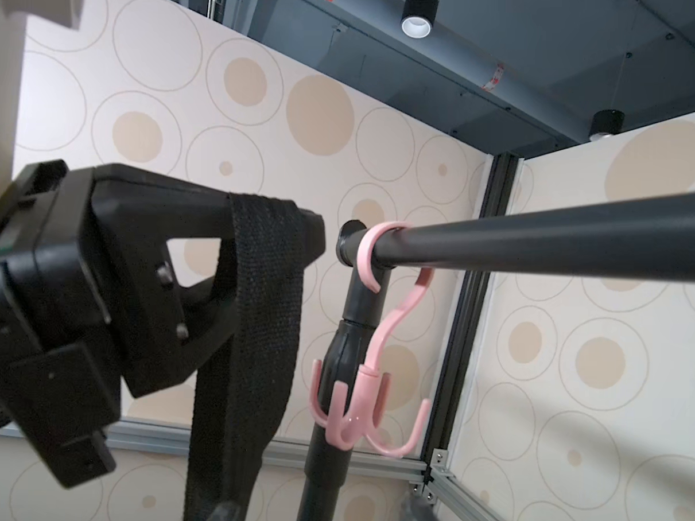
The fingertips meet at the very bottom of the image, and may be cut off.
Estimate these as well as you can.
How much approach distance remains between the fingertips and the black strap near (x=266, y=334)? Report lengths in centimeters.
around 6.3 centimeters
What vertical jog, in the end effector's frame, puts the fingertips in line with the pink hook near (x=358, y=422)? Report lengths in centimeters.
5.7 centimeters down
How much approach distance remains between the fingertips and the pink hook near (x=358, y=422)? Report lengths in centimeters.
around 9.3 centimeters
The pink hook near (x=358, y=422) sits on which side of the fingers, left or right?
right
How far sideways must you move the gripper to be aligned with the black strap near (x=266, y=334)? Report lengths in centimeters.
2.2 centimeters to the left
